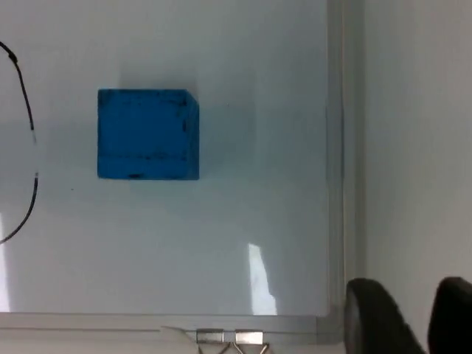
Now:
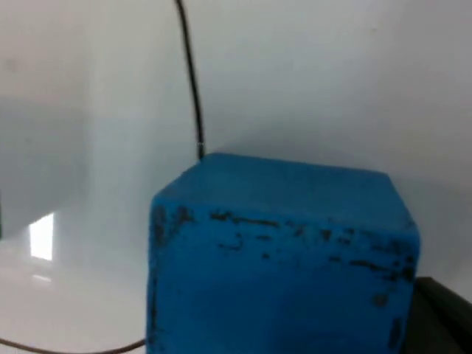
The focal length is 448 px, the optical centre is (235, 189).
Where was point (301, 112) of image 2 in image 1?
[73, 96]
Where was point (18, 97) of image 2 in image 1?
out of view
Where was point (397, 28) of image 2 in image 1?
[103, 57]
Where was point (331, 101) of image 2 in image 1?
[84, 90]
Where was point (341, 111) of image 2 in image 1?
[89, 93]
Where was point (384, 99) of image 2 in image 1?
[105, 85]
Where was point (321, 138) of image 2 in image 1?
[83, 106]
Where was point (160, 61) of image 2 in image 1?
[10, 86]
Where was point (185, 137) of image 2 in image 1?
[25, 117]
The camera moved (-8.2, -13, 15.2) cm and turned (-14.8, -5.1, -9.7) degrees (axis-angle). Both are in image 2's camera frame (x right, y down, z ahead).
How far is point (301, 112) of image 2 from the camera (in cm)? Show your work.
In image 1: (73, 96)
Lens distortion: small
With the camera's turn undone = (73, 96) rotated by (14.8, 5.1, 9.7) degrees = (132, -55)
Disparity in x = 132 - 301 = -169 px
Pixels from centre = 132 - 235 = -103 px
Depth = (focal length * move right - pixels from centre * move ahead) / disparity = (448 * (-8.2) - (-103) * 15.2) / (-169) = (-3673.6 - (-1565.6)) / (-169) = -2108 / (-169) = 12.5 cm
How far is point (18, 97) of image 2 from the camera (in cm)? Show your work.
In image 1: out of view, so can't triangulate
Depth ≈ 14.4 cm
